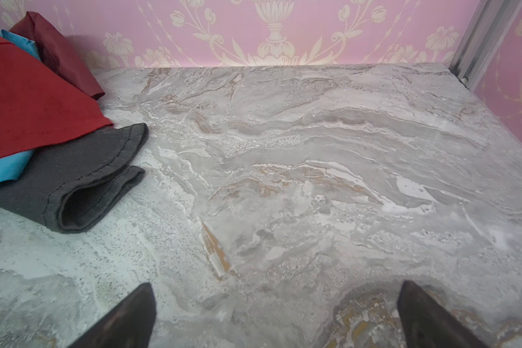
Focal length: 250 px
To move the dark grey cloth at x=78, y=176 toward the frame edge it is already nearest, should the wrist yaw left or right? right
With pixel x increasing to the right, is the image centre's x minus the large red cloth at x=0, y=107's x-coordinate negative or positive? positive
